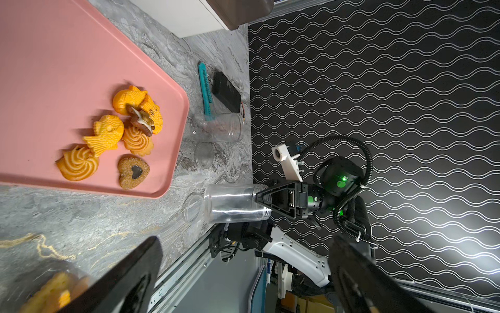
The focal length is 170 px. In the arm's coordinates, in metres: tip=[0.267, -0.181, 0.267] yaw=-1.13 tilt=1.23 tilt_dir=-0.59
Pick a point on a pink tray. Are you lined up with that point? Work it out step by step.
Pink tray: at (70, 60)
Spot straight below the gripper: (32, 201)
Offset right in the image: about 0.024 m
Offset up in the image: about 0.158 m
Image right, in the arm's axes = (cos(yaw), sin(yaw)) = (cos(-1.13), sin(-1.13)) = (0.427, -0.904)
Image up, in the arm's axes = (-sin(yaw), cos(yaw)) = (0.904, 0.427)
Move = offset right * image right + offset up * image up = 0.024 * (0.427, -0.904) + 0.158 * (0.904, 0.427) = (0.153, 0.046) m
New position = tip + move = (0.267, -0.181) + (0.153, 0.046) = (0.420, -0.135) m
Length of the move = sqrt(0.153^2 + 0.046^2) = 0.160 m
Lined up (within 0.02 m)? 0.160 >= 0.02, so no
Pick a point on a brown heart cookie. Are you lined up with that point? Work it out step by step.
Brown heart cookie: at (132, 167)
Spot straight below the gripper: (32, 201)
Offset right in the image: about 0.103 m
Offset up in the image: about 0.029 m
Image right, in the arm's axes = (cos(yaw), sin(yaw)) = (cos(-1.13), sin(-1.13)) = (0.427, -0.904)
Image up, in the arm's axes = (-sin(yaw), cos(yaw)) = (0.904, 0.427)
Move = offset right * image right + offset up * image up = 0.103 * (0.427, -0.904) + 0.029 * (0.904, 0.427) = (0.070, -0.081) m
New position = tip + move = (0.267, -0.181) + (0.070, -0.081) = (0.337, -0.262) m
Length of the move = sqrt(0.070^2 + (-0.081)^2) = 0.107 m
Lined up (within 0.02 m)? 0.107 >= 0.02, so no
